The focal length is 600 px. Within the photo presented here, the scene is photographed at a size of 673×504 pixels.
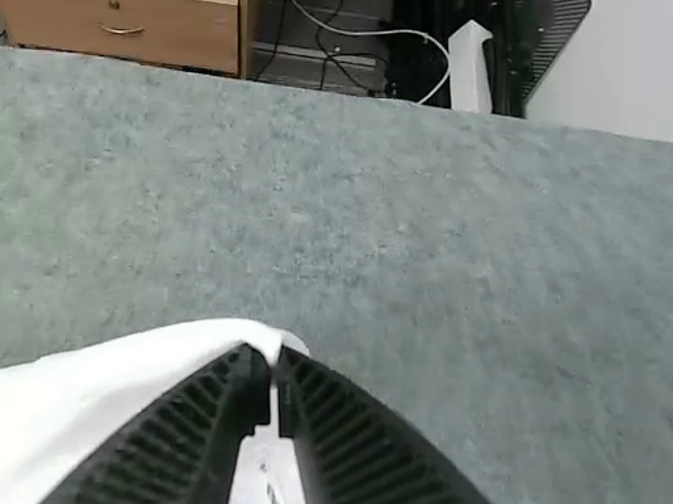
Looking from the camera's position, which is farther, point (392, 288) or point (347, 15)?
point (347, 15)

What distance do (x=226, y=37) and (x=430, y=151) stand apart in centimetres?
78.8

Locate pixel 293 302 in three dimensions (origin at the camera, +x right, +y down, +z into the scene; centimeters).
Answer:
(-2.6, 3.0, 35.6)

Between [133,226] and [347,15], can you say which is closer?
[133,226]

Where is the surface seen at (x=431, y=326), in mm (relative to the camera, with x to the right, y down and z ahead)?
(56, 44, 358)

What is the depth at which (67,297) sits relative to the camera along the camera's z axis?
0.34 metres

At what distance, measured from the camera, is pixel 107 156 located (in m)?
0.38

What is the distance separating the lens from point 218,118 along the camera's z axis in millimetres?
399

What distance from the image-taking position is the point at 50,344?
1.089 feet

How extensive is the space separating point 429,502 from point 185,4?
1.07m

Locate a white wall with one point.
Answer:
[651, 42]

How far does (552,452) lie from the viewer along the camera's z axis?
337 mm

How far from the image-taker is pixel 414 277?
36.9 centimetres

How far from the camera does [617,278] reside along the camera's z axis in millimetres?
380

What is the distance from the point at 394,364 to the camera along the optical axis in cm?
34.8

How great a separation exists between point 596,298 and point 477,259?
7.4cm

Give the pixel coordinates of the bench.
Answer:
[480,252]

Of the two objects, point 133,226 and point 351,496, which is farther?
point 133,226

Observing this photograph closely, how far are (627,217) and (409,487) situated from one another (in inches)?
14.18
